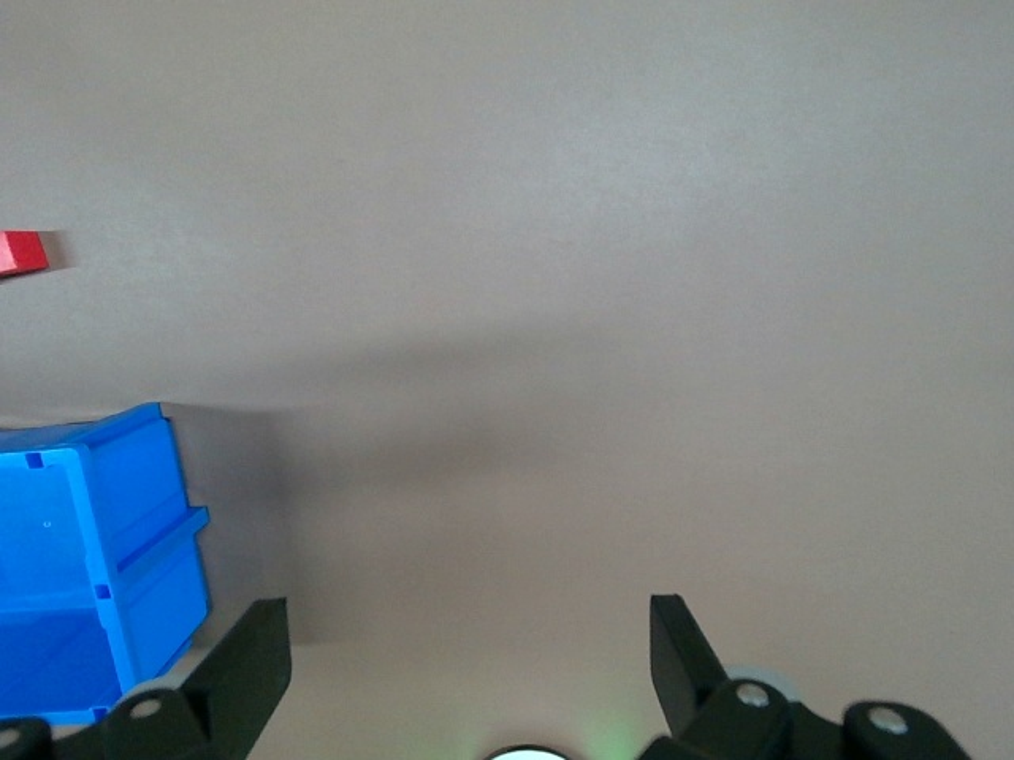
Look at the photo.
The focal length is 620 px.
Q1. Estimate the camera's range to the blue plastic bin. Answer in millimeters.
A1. 495 millimetres

